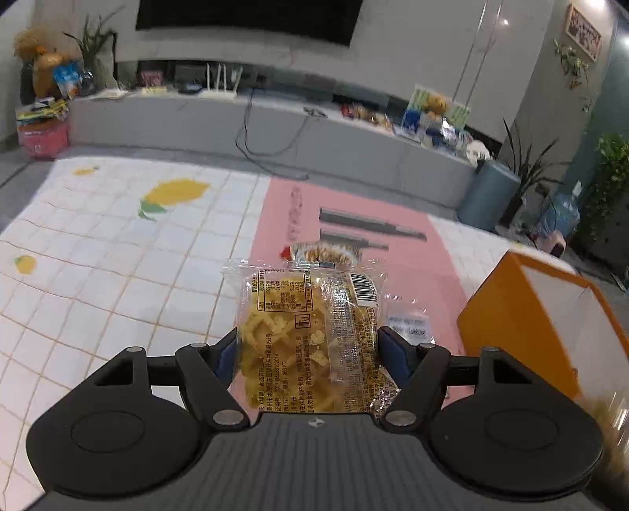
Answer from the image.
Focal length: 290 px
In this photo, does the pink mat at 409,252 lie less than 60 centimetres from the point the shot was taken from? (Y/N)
Y
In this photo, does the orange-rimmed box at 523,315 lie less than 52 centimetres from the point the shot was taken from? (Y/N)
Y
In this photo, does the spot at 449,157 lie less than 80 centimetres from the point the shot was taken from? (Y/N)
N
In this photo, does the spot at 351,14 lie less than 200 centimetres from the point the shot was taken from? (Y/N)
Y
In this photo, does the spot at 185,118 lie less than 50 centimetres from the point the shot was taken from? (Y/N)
N
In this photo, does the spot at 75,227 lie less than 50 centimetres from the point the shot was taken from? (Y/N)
Y
